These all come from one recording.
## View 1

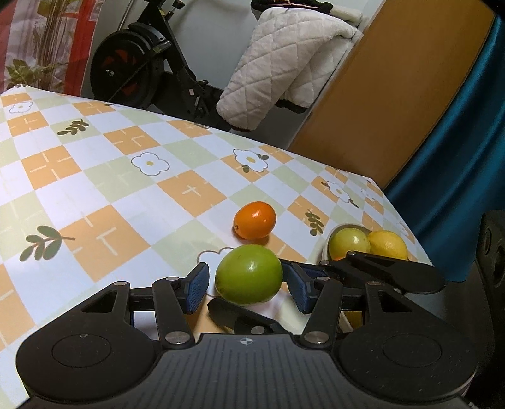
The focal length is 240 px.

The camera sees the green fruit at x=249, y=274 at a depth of 14.6 cm.
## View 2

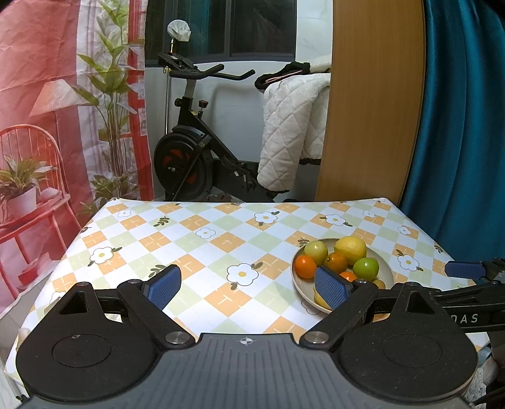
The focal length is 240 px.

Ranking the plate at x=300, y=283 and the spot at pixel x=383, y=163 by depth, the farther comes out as the spot at pixel x=383, y=163.
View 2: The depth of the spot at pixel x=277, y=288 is 38.6 cm.
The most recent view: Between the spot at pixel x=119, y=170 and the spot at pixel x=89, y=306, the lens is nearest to the spot at pixel x=89, y=306.
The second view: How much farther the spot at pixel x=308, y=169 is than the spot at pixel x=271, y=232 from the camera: 69.5 cm.
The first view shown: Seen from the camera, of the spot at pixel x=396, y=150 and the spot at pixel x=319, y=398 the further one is the spot at pixel x=396, y=150.
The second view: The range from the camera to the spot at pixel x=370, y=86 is 58.5 cm.
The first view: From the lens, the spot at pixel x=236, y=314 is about 12.7 cm away.
